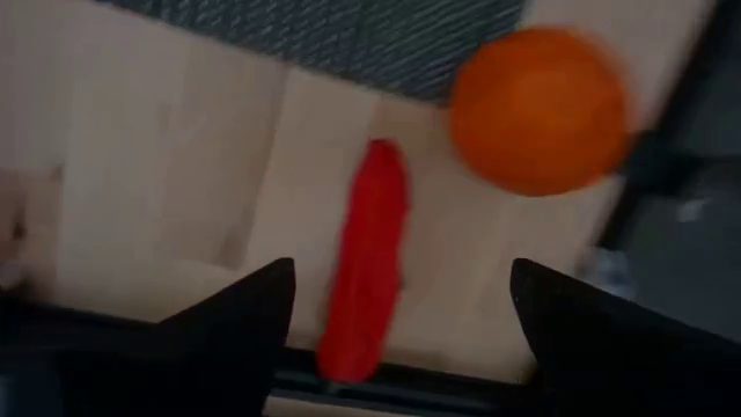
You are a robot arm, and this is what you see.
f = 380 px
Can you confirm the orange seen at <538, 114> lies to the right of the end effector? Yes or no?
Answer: Yes
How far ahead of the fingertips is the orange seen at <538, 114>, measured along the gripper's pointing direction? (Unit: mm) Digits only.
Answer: 45
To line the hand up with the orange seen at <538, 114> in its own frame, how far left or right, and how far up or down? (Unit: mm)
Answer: 51 to the right, 42 up
